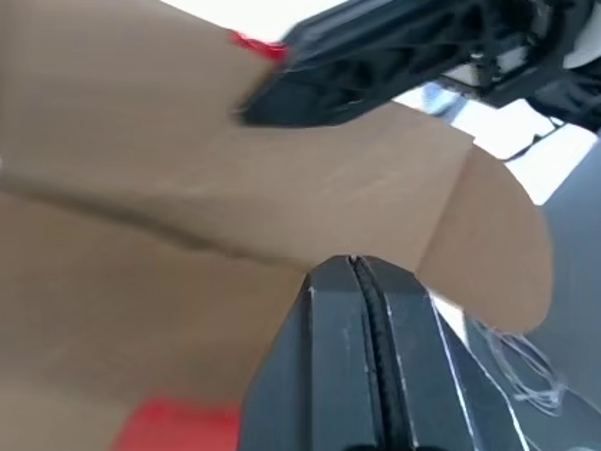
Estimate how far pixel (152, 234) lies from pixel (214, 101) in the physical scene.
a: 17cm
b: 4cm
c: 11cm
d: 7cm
b
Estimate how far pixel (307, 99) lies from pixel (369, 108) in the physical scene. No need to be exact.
2cm
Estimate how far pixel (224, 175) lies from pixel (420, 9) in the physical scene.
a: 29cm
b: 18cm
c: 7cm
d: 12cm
c
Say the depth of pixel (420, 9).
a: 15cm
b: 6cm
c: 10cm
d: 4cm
a
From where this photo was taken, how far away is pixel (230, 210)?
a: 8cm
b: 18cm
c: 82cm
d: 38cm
b
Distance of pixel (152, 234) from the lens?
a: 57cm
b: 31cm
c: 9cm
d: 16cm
d
